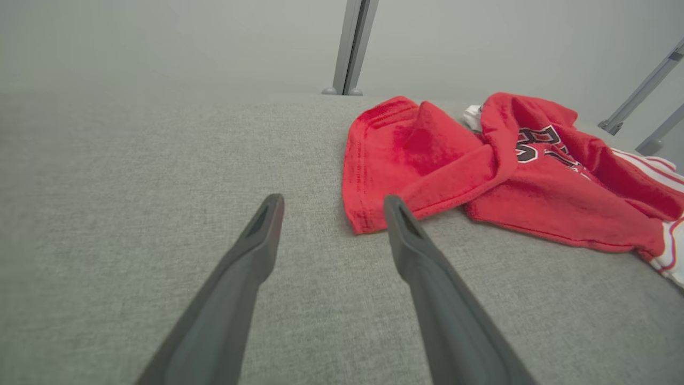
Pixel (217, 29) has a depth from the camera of 50 centimeters.
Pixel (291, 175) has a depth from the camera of 21 centimeters.
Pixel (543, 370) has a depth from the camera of 14 centimeters.
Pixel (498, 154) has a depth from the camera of 21 centimeters.
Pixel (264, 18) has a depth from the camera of 51 centimeters.
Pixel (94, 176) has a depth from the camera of 18 centimeters.
